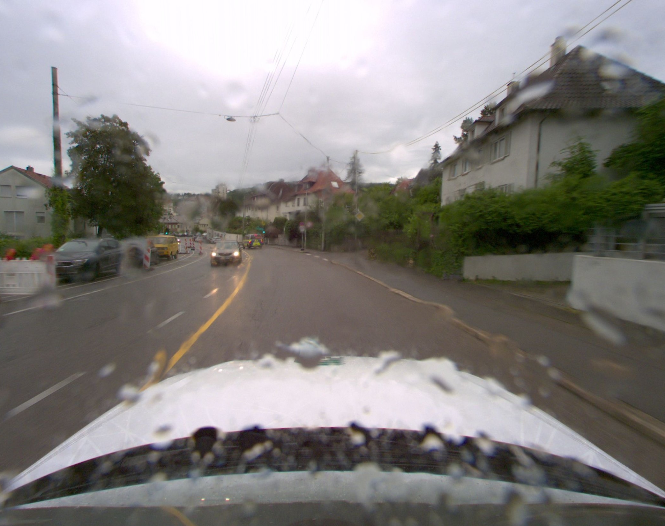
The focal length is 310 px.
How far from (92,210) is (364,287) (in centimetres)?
3559

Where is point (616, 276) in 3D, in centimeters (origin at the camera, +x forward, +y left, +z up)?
(564, -486, -21)

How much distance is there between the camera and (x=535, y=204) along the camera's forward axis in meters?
10.0

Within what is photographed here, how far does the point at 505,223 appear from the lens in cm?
1002

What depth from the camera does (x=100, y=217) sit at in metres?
31.1

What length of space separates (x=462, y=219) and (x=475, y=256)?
1323 millimetres

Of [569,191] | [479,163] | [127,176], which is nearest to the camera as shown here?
[569,191]

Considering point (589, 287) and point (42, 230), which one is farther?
point (42, 230)

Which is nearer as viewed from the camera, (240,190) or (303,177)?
(240,190)

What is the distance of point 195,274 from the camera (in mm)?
13589

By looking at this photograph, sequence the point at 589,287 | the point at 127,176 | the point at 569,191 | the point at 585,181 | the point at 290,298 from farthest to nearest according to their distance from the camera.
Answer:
the point at 127,176 → the point at 585,181 → the point at 569,191 → the point at 290,298 → the point at 589,287

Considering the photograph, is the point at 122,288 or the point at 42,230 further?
the point at 42,230

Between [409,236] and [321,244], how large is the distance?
735 inches

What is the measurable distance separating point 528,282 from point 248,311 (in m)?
8.68

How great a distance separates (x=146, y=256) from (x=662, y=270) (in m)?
17.7

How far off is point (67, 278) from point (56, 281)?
0.25 meters

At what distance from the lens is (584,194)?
1021 centimetres

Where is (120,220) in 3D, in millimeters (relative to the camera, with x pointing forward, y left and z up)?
(32422, 23335, 4553)

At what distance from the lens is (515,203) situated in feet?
33.2

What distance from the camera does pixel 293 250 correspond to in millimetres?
32897

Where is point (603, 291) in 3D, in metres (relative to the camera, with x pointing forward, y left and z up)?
(5.88, -4.82, -0.48)

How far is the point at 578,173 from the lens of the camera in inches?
420

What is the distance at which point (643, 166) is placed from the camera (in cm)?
1325
